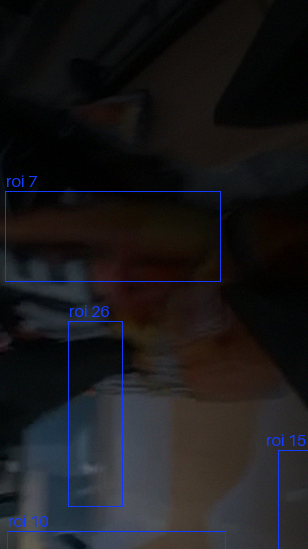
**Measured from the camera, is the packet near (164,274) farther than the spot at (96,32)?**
no

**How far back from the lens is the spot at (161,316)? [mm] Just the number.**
117

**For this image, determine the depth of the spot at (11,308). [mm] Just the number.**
119

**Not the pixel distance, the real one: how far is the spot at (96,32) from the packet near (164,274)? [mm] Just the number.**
2738

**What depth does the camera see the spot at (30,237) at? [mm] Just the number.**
107

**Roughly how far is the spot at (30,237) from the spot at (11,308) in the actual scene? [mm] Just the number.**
22

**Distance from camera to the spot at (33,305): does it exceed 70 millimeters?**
yes

